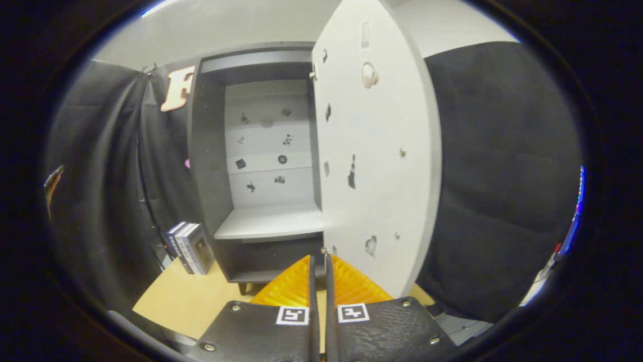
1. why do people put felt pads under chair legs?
The pads keep the legs from scratching the floor and cut down on noise when the chair moves.
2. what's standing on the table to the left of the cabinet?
A few books are standing upright on the table there.
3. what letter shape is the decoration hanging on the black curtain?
It's shaped like a capital F.
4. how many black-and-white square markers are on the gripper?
There are two, one on each side of the gripper.
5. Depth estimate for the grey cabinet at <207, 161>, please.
Around 49.5 centimetres.
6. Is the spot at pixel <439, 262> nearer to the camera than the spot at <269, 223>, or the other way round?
The spot at <269, 223>.
